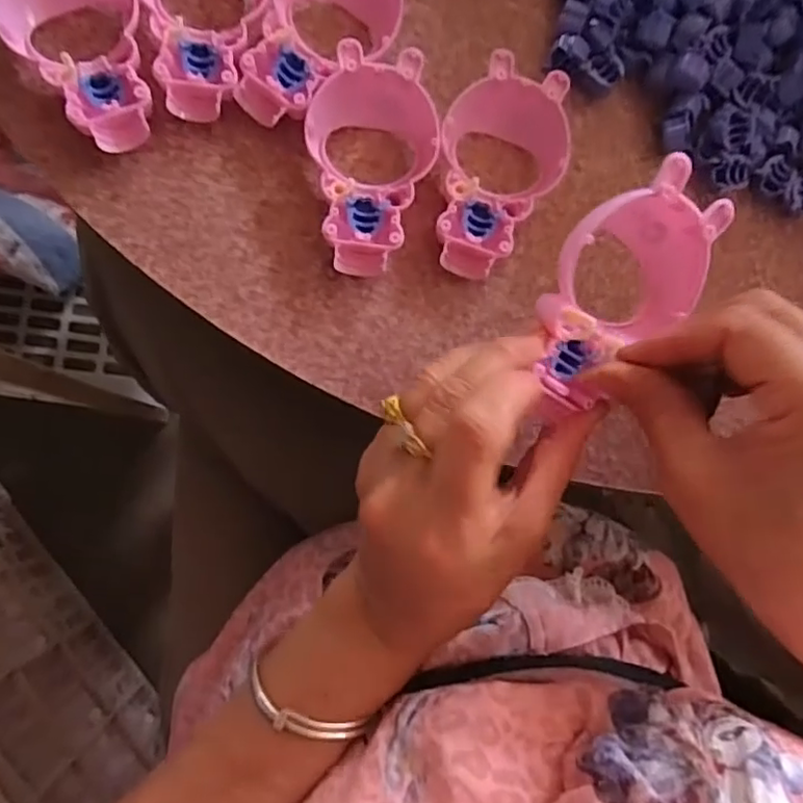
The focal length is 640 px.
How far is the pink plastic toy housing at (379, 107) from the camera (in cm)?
30.4
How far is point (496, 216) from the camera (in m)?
0.30
